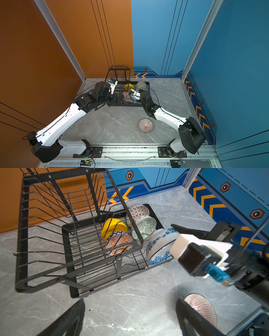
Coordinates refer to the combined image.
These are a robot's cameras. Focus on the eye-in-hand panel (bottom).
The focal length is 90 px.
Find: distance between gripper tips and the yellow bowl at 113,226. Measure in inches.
12.1
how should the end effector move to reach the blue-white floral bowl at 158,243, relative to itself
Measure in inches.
right by 2.5, then up by 0.3, then forward by 5.0
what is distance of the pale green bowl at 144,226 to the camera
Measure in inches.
18.0
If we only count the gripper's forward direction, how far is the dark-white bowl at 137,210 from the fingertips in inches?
14.1
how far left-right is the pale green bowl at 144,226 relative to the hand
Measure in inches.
right by 2.8
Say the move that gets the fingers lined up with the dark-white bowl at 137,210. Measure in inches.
right by 1.2, then up by 2.0
